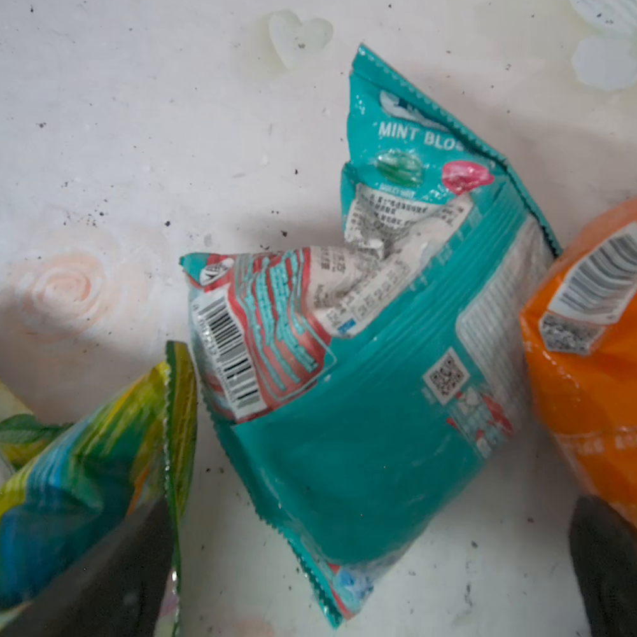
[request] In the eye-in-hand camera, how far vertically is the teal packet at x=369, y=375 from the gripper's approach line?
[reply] The teal packet is 1.4 cm up.
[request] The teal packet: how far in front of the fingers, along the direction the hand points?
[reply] I'd say 3.1 cm.
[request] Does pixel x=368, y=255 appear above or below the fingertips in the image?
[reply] In the image, pixel x=368, y=255 is above the fingertips.
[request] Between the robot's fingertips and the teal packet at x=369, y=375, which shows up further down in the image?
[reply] The robot's fingertips are further down in the image.
